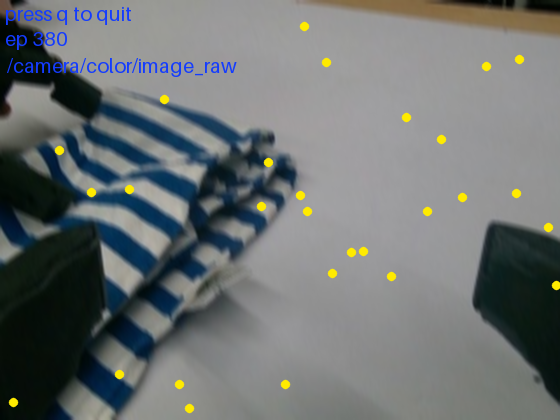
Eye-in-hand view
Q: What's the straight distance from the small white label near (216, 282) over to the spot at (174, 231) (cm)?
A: 2.9 centimeters
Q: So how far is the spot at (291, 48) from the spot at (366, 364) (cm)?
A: 27.0 centimeters
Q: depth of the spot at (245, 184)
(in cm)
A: 19.2 centimeters
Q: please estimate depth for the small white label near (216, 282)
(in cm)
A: 15.0 centimeters
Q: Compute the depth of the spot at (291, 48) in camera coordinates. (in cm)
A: 32.3 centimeters
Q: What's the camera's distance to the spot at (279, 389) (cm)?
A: 12.9 centimeters
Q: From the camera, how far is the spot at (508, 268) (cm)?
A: 8.2 centimeters
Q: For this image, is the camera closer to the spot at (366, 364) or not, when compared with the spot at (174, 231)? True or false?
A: True
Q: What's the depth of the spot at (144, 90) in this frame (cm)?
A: 29.7 centimeters
